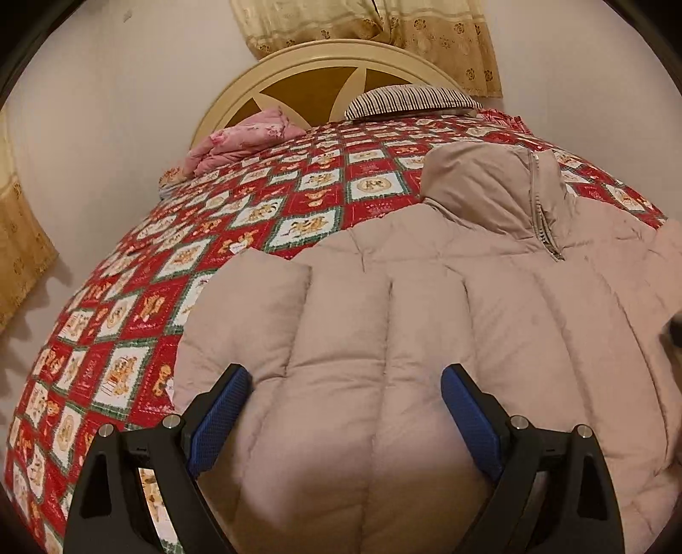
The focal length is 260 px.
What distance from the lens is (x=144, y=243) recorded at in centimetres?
49.5

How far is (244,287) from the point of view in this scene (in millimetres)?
150

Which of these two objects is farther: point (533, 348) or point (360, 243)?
point (360, 243)

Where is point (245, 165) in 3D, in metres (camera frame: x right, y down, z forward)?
(-0.344, -0.445, 0.794)

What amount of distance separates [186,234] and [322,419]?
1.442 feet

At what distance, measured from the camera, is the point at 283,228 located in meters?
0.319

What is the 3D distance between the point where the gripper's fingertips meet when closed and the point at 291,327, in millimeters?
32

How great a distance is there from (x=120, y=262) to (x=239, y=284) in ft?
1.830

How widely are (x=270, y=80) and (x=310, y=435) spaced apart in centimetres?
165.0

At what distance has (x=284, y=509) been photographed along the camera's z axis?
0.072 metres

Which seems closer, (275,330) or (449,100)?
(275,330)

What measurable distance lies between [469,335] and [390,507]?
3.63 inches

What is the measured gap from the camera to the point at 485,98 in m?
1.112

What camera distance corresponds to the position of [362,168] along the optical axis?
443 millimetres

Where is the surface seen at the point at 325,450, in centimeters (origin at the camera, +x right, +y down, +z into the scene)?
(-0.7, 5.9, 8.6)

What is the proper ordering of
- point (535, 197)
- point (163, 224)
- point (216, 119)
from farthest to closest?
1. point (216, 119)
2. point (163, 224)
3. point (535, 197)

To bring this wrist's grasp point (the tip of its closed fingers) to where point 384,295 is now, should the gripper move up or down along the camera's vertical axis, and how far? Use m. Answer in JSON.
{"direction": "up", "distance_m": 0.033}

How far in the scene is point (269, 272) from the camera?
0.158 meters

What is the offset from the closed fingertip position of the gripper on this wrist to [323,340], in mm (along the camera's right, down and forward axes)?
(-10, -12, -5)

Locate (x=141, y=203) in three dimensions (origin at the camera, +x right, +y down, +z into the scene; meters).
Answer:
(-1.591, -0.698, 1.516)

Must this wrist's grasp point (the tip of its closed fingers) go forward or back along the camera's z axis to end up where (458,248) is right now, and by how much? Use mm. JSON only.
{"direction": "forward", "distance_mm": 58}

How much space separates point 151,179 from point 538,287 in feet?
7.178

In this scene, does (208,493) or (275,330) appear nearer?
(208,493)

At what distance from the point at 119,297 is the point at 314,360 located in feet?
1.297

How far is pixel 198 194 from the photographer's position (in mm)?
689

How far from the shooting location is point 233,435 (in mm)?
93

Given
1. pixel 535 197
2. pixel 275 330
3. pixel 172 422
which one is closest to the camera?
pixel 172 422
